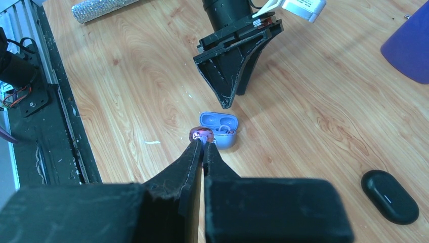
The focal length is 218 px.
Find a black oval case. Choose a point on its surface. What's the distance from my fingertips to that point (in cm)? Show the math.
Where the fingertips would meet: at (203, 146), depth ~ 14.9 cm
Black oval case: at (389, 196), depth ~ 26.0 cm
Forward = object depth - fingertip depth = 26.0 - 14.9 = 11.1 cm
Right of the fingertips ~ 22.1 cm
Down from the fingertips ~ 7.5 cm
Straight-line distance = sqrt(forward**2 + right**2 + down**2) = sqrt(11.1**2 + 22.1**2 + 7.5**2) = 25.8 cm
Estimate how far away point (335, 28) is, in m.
0.373
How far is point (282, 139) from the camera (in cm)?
33.2
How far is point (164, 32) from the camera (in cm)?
46.0
